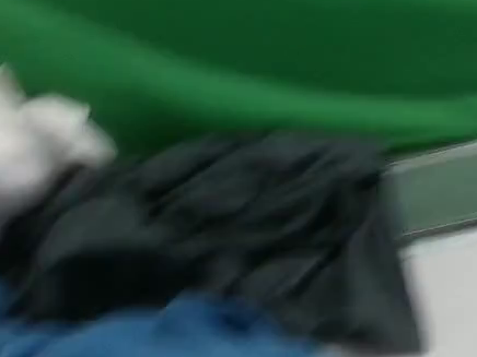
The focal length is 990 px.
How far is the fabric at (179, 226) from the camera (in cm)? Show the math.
True size ≈ 21.9 cm
Opposite edges: (24, 211), (396, 248)
Size in the image = √((396 - 24)² + (248 - 211)²) = 374 px
Depth = focal length × true size / size in the image = 990 × 21.9 / 374 = 58.0 cm
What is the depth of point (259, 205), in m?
0.566
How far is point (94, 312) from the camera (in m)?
0.527
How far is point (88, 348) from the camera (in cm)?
44.2
